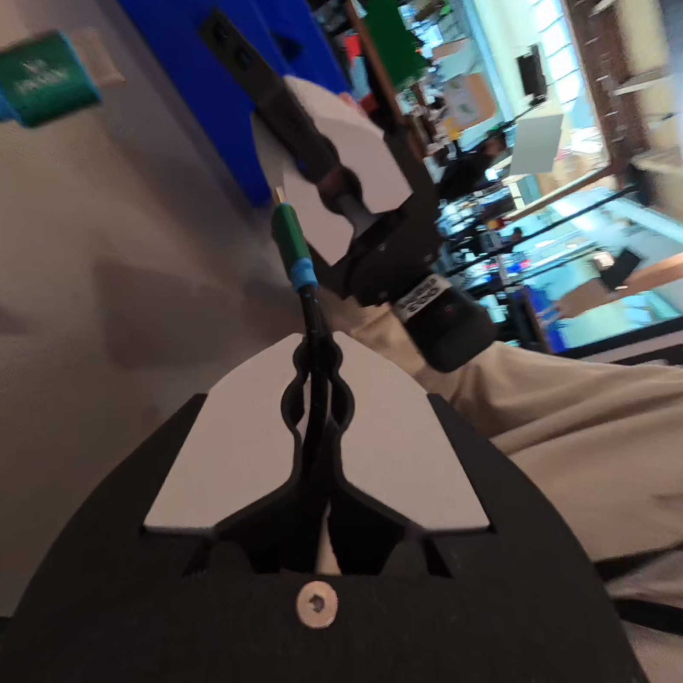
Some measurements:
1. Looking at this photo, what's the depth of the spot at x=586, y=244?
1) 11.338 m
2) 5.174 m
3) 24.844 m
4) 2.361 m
2
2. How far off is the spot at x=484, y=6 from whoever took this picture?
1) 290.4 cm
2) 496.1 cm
2
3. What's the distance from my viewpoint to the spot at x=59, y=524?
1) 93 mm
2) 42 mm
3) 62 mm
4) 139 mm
4
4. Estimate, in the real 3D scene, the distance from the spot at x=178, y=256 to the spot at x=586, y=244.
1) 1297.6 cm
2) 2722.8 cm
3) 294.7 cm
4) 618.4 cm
4
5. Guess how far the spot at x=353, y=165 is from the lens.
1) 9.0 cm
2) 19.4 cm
2
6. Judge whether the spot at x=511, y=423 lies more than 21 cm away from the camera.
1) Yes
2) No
1
